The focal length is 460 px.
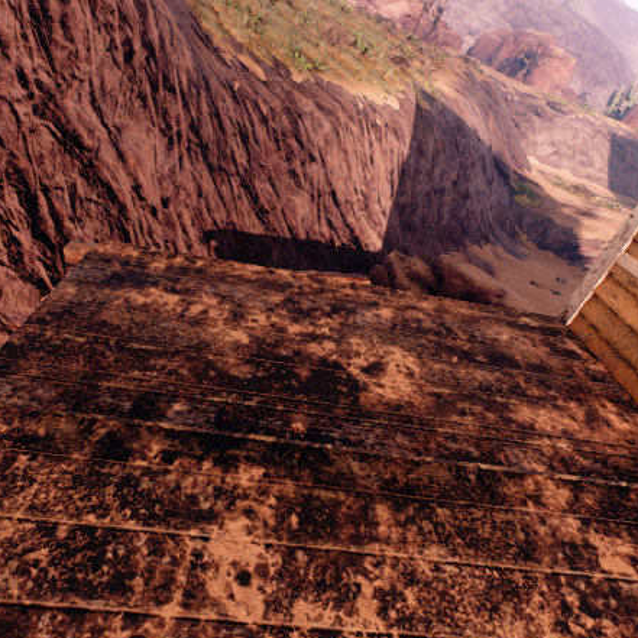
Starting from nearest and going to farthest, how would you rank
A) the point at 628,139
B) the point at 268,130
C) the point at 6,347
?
the point at 6,347 → the point at 268,130 → the point at 628,139

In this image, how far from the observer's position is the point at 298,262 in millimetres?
12171

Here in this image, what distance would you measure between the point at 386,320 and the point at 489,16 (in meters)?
79.1

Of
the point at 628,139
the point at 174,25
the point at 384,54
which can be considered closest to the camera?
the point at 174,25

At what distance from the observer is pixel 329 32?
51.6 ft

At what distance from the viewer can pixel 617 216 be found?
29434 millimetres

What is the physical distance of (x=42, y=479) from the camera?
208 cm

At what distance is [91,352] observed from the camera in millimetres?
2797

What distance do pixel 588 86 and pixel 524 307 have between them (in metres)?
71.4

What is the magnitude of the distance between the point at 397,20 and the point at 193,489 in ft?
154

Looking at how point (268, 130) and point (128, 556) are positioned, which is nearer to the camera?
point (128, 556)

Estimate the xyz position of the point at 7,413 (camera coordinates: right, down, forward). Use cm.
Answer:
(-158, 47, 233)

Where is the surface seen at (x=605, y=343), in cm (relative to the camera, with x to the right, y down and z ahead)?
(247, 20, 408)

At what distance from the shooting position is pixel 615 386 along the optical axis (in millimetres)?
3779

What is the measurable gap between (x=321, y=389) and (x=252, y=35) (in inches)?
507

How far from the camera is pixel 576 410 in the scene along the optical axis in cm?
340

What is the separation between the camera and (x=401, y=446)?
8.94 feet

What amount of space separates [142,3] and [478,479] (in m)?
9.92

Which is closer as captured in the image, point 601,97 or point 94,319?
point 94,319

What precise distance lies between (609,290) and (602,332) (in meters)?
0.38

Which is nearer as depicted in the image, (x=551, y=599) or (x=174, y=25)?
(x=551, y=599)

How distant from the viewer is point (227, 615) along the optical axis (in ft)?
5.89

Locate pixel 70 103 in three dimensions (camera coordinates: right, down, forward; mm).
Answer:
(-4348, -3774, 7800)
